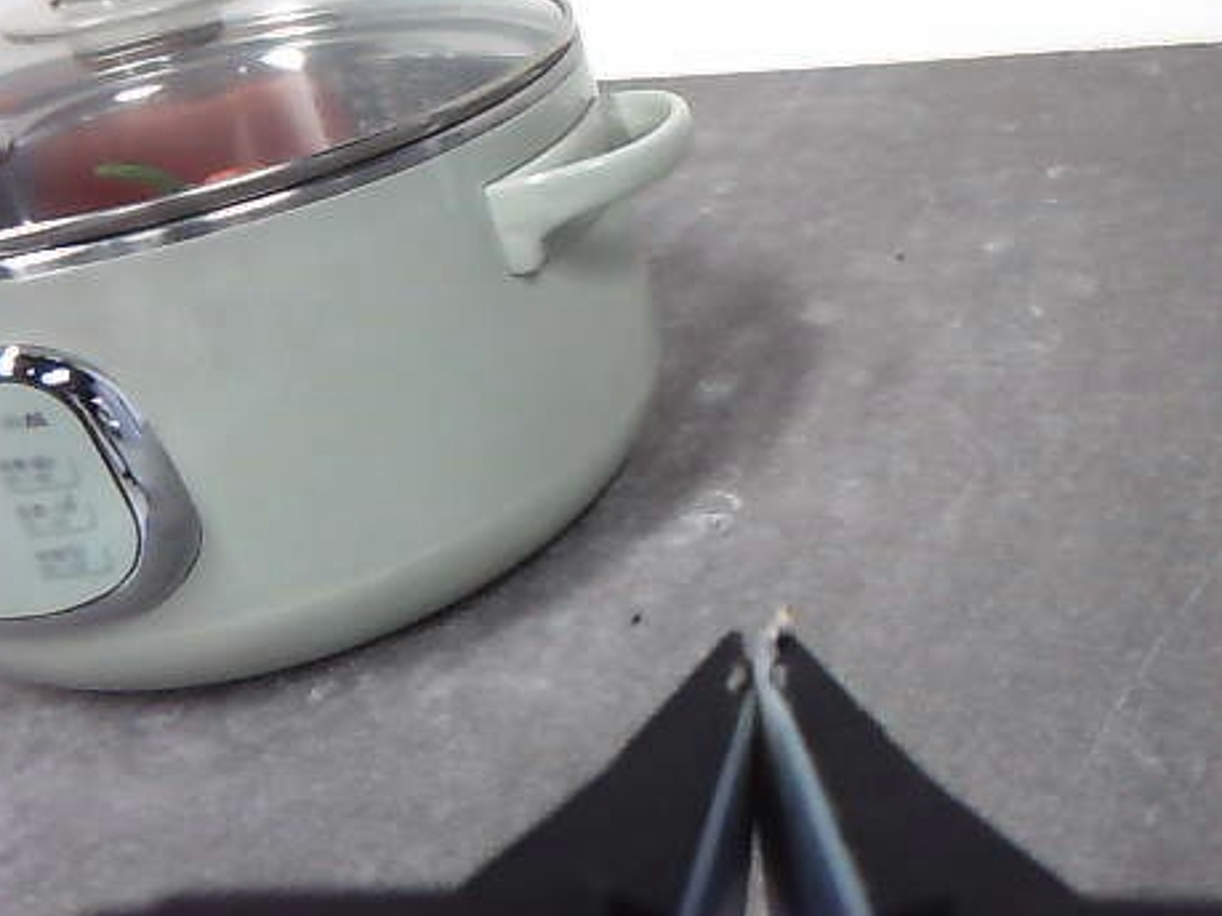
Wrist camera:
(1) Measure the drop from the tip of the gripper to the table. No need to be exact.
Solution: about 13 cm
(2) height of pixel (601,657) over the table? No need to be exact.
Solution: about 0 cm
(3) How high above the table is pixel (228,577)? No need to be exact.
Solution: about 5 cm
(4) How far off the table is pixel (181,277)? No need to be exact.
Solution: about 13 cm
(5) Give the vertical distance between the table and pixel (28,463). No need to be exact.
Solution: about 9 cm
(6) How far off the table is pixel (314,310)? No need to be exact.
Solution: about 11 cm
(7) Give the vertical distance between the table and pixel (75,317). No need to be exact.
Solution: about 12 cm
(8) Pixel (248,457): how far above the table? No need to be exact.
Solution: about 8 cm
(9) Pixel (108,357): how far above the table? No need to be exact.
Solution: about 11 cm
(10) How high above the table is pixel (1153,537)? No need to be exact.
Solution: about 0 cm
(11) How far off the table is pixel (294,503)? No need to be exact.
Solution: about 7 cm
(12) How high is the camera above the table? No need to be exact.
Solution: about 22 cm
